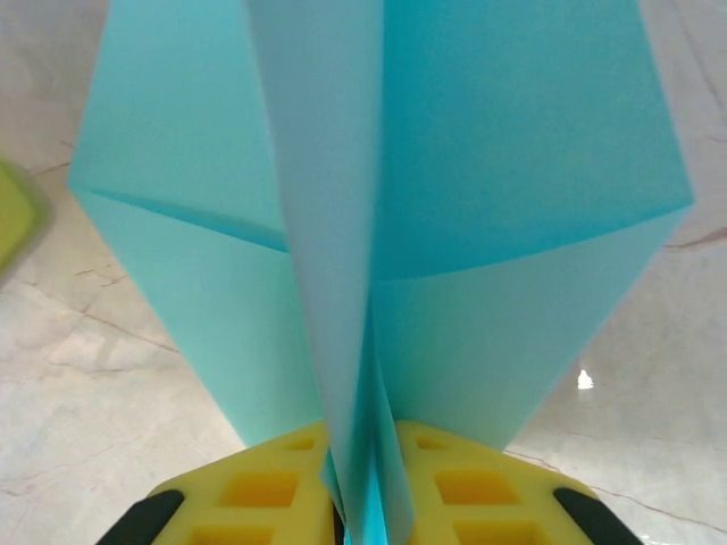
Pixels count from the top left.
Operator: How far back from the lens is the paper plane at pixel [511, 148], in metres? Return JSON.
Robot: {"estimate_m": 0.077}
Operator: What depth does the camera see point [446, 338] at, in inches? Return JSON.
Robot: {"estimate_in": 3.4}
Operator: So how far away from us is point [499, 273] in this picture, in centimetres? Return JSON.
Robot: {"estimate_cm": 8.2}
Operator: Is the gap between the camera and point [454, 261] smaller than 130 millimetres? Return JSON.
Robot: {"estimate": true}
